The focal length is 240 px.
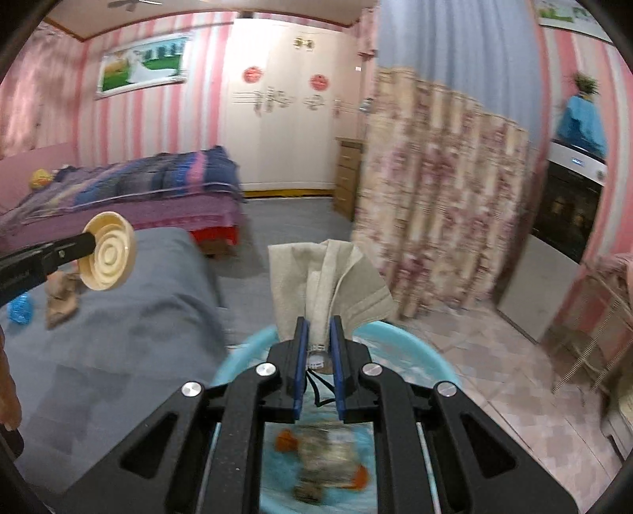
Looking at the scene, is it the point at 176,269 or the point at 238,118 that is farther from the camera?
the point at 238,118

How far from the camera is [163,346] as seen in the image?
0.236 m

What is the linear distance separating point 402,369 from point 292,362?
0.258 meters

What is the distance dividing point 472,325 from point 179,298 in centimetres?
125.9

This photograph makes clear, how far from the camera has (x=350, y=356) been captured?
8.9cm

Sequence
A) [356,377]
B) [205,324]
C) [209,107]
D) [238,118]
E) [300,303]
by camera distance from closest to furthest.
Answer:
[356,377]
[300,303]
[205,324]
[238,118]
[209,107]

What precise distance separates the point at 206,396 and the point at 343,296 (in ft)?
0.315

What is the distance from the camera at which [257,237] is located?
68.07 inches

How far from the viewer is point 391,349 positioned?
0.960 ft

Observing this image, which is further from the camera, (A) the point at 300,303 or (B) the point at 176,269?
(B) the point at 176,269

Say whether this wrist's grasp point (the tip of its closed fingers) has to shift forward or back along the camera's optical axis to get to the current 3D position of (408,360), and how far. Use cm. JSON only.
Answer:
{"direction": "forward", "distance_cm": 14.9}

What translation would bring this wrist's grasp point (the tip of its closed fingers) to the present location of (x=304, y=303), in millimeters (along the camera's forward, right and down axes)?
(6, -8, -12)

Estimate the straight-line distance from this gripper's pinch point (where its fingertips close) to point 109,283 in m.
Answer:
0.154

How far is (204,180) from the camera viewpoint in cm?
111.9

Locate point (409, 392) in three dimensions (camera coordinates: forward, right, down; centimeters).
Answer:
(6.3, 2.9, 4.1)

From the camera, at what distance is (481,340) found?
37.00 inches

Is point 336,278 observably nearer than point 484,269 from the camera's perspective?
Yes

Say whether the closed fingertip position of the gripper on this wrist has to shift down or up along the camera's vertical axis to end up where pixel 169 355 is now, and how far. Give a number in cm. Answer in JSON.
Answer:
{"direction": "down", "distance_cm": 7.4}

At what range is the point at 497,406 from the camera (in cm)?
60.9

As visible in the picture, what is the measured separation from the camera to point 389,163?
65.1 centimetres

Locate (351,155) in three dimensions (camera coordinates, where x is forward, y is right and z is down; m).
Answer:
(1.998, 0.303, -0.920)

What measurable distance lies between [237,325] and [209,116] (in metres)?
2.785

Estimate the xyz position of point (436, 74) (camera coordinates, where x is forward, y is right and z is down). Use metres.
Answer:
(0.531, 0.378, -0.585)

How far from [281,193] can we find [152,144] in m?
1.870

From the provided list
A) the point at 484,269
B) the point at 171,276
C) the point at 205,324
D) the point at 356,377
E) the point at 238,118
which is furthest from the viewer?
the point at 238,118

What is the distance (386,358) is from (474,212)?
835 mm

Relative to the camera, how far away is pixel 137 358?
20.8 centimetres
